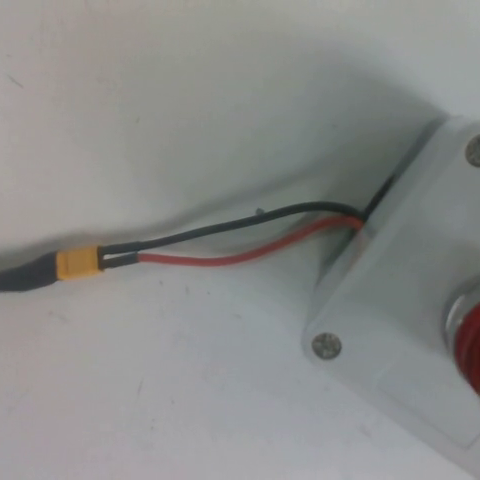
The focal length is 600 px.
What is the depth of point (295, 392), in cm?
22.9
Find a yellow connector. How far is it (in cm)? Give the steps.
Position in the image: (79, 264)
Edges: (56, 266), (98, 260)
Size in pixels = sqrt((98 - 56)^2 + (266 - 260)^2) = 42 px
True size: about 1.6 cm
Depth = focal length * true size / size in pixels = 600 * 1.6 / 42 = 22.9 cm
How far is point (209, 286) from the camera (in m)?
0.22
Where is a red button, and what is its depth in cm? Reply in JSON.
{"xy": [477, 334], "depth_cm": 12.6}
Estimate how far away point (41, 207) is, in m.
0.22
